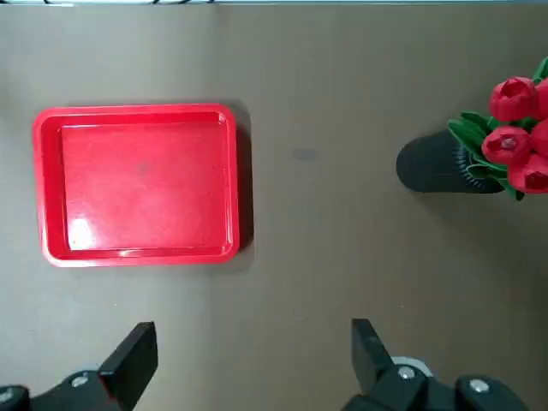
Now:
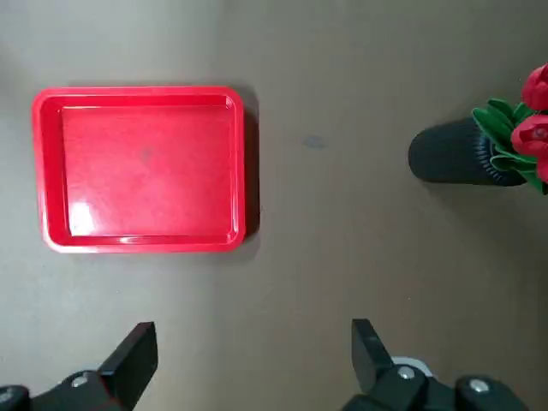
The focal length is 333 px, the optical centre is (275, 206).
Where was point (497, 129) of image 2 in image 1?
[472, 140]
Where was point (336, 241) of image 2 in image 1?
[328, 251]
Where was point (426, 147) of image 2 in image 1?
[412, 158]
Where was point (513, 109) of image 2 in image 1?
[486, 120]
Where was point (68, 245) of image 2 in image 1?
[68, 259]
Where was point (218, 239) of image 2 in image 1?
[213, 250]
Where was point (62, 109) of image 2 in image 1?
[62, 128]
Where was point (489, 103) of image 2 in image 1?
[462, 115]
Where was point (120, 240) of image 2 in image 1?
[118, 253]
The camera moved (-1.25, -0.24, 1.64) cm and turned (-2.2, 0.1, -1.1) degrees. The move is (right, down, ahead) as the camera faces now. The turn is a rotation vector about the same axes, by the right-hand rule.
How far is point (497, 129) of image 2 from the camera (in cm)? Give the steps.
In image 1: (472, 140)
Lens distortion: small
Corrected for the turn = (472, 140) rotated by (2.2, -0.1, 1.1) degrees = (474, 131)
Shift in x = 474 - 497 = -23 px
Pixels from centre = 474 - 275 = 199 px
Depth = (focal length * move right - pixels from centre * move ahead) / shift = (333 * (-1.25) - 199 * 1.64) / (-23) = (-416.25 - 326.36) / (-23) = -742.61 / (-23) = 32.3 cm
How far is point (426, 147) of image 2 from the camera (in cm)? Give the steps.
In image 1: (412, 158)
Lens distortion: small
Corrected for the turn = (412, 158) rotated by (2.2, -0.1, 1.1) degrees = (413, 148)
Shift in x = 413 - 426 = -13 px
Pixels from centre = 413 - 275 = 138 px
Depth = (focal length * move right - pixels from centre * move ahead) / shift = (333 * (-1.25) - 138 * 1.64) / (-13) = (-416.25 - 226.32) / (-13) = -642.57 / (-13) = 49.4 cm
